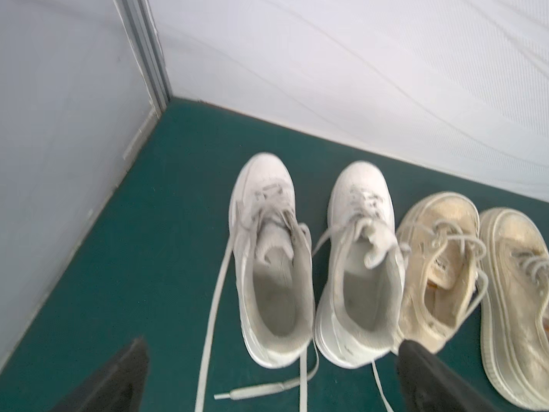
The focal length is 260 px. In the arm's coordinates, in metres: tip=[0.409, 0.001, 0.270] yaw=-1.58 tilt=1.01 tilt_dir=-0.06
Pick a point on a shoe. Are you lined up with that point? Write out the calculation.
Shoe: pixel (439, 226)
Going straight down, the gripper lands at: (256, 370)
Offset right in the picture: about 0.232 m
Offset up in the picture: about 0.152 m
Picture right, in the arm's axes = (cos(yaw), sin(yaw)) = (cos(-1.58), sin(-1.58)) = (-0.009, -1.000)
Picture up, in the arm's axes = (-sin(yaw), cos(yaw)) = (1.000, -0.009)
Move = offset right * picture right + offset up * picture up = 0.232 * (-0.009, -1.000) + 0.152 * (1.000, -0.009) = (0.150, -0.233) m
Target = tip + move = (0.409, 0.001) + (0.150, -0.233) = (0.559, -0.232) m
Length of the move = sqrt(0.150^2 + (-0.233)^2) = 0.277 m
Lined up (within 0.02 m)? 0.277 >= 0.02, so no
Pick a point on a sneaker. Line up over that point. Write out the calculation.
Sneaker: pixel (539, 367)
Going straight down, the gripper lands at: (256, 370)
Offset right in the picture: about 0.295 m
Offset up in the picture: about 0.002 m
Picture right, in the arm's axes = (cos(yaw), sin(yaw)) = (cos(-1.58), sin(-1.58)) = (-0.009, -1.000)
Picture up, in the arm's axes = (-sin(yaw), cos(yaw)) = (1.000, -0.009)
Move = offset right * picture right + offset up * picture up = 0.295 * (-0.009, -1.000) + 0.002 * (1.000, -0.009) = (-0.001, -0.295) m
Target = tip + move = (0.409, 0.001) + (-0.001, -0.295) = (0.408, -0.294) m
Length of the move = sqrt((-0.001)^2 + (-0.295)^2) = 0.295 m
Lined up already (within 0.02 m)? 0.295 >= 0.02, so no
